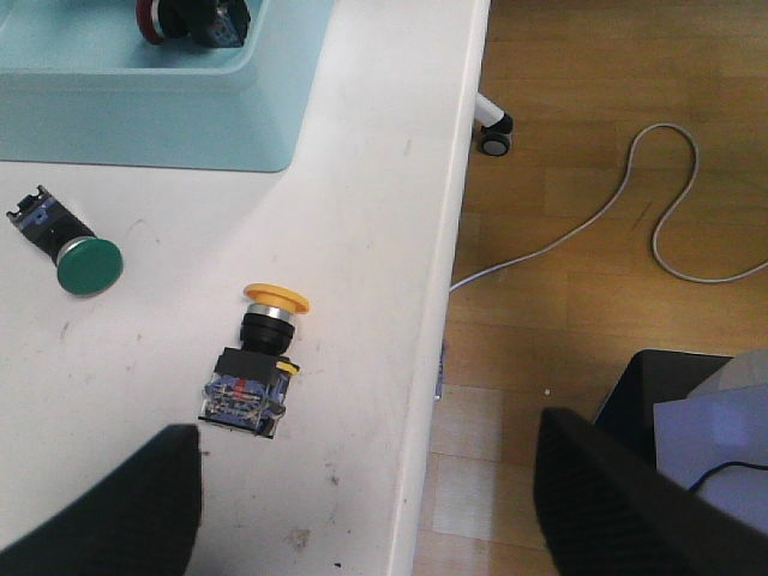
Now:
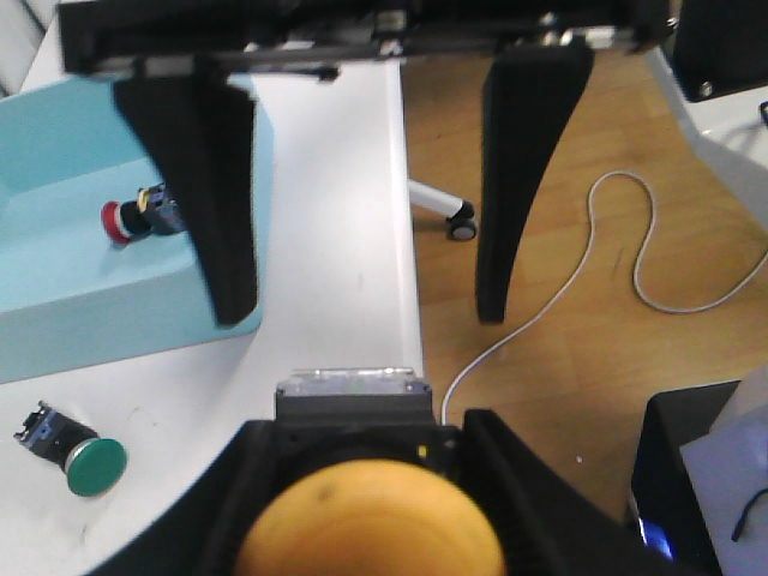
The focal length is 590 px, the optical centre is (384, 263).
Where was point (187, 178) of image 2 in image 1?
moved
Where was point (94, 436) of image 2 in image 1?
[91, 235]
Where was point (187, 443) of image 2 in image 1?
[189, 268]
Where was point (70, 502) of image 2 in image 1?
[56, 295]
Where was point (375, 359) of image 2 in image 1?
[406, 229]
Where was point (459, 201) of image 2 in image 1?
[500, 112]
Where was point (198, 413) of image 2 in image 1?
[206, 240]
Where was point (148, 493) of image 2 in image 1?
[139, 307]
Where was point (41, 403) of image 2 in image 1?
[40, 188]
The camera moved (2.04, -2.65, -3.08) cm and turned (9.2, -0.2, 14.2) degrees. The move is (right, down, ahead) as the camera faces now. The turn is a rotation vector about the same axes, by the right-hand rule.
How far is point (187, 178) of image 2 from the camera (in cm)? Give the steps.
Match in image 1: it moved, so can't triangulate
Estimated depth ~ 16.0 cm
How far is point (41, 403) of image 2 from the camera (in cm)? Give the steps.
Match in image 1: (40, 188)
Lens distortion: small
With the camera's turn undone = (40, 188) rotated by (-9.2, 0.2, -14.2) degrees = (45, 369)
Shift in y = 369 - 403 = -34 px
Pixels from centre = 369 - 263 = 106 px
Depth = (focal length * move down - pixels from centre * move ahead) / shift = (590 * (-2.65) - 106 * (-3.08)) / (-34) = (-1563.5 - (-326.48)) / (-34) = -1237.02 / (-34) = 36.4 cm
